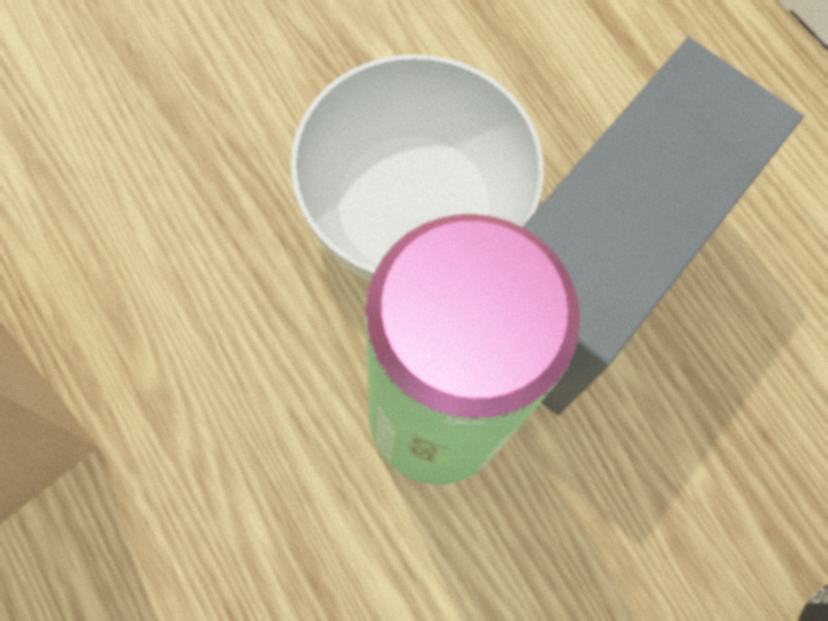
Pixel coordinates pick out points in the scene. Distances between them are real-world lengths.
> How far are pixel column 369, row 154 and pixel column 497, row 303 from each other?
17.5 cm
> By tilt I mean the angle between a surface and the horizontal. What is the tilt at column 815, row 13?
90 degrees
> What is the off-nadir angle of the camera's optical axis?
19 degrees
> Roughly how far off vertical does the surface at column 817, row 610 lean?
0 degrees
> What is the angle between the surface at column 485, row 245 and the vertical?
90 degrees
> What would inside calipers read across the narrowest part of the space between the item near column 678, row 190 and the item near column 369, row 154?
0.4 cm
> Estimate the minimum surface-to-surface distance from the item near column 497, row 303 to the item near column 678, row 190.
0.4 cm
